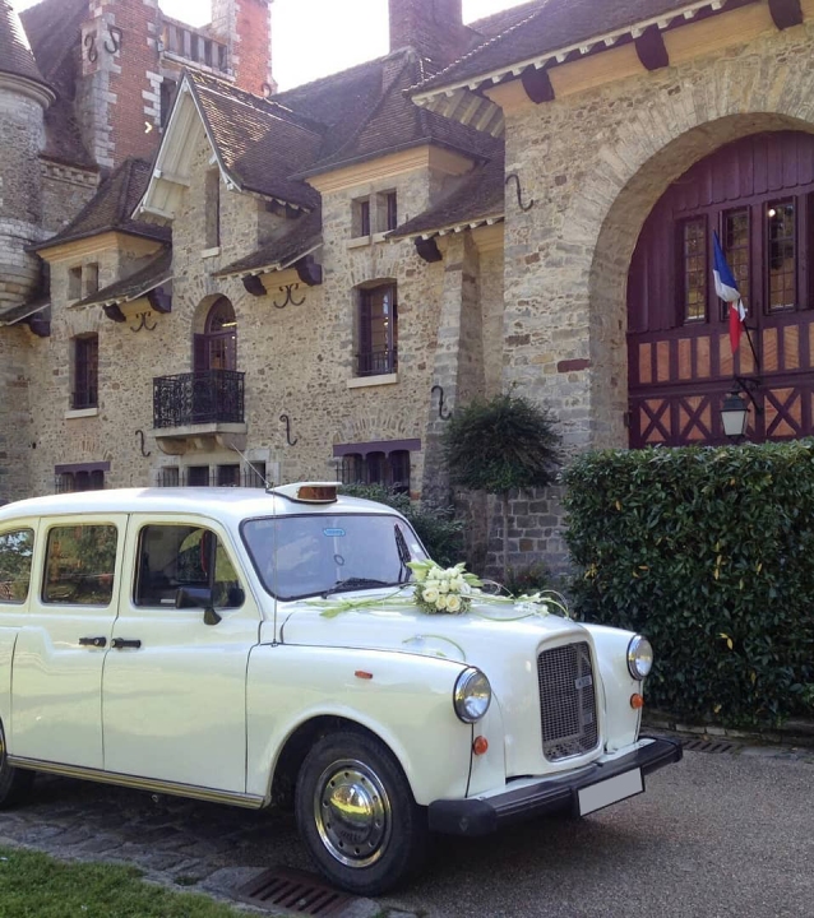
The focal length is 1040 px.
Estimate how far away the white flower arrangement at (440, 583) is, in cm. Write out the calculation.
Opposite edges: (413, 587), (481, 587)
Actual size ≈ 34.9 cm
Size in the image = 481 − 413 = 68 px
Depth = focal length × actual size / size in the image = 1040 × 34.9 / 68 = 533.8 cm
